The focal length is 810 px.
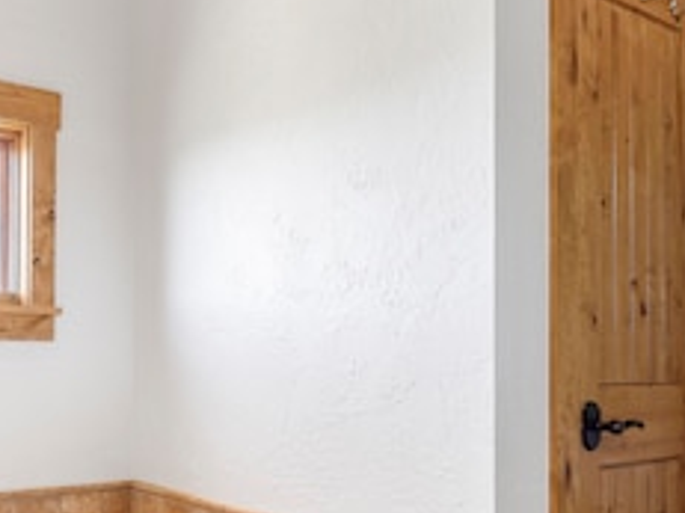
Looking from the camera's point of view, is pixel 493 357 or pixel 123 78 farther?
pixel 123 78

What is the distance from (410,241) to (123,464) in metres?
1.48

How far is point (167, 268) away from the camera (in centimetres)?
274

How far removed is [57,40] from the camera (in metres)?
2.77

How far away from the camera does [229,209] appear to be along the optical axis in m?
2.50

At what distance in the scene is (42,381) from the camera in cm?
260

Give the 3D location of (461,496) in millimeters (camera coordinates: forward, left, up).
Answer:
(1780, -238, -520)

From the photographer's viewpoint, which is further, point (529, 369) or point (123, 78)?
point (123, 78)

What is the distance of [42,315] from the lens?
8.51ft

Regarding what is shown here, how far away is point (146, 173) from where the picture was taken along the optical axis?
9.47ft

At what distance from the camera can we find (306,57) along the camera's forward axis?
2278 mm

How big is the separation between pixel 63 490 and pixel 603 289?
1776 millimetres

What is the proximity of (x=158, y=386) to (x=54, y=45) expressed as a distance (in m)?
1.23

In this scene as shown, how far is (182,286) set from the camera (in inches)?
105

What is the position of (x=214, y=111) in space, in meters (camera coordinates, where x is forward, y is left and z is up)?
(2.59, 0.42, 0.45)

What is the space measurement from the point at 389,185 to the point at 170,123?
3.54 feet

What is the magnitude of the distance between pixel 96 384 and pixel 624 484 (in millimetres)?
1668

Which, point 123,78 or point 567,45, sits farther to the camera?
point 123,78

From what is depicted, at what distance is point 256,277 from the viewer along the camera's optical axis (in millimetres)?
2371

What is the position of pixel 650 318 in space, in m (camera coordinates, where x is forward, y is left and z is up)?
(2.25, -0.74, -0.17)

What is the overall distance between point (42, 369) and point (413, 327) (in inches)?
54.1
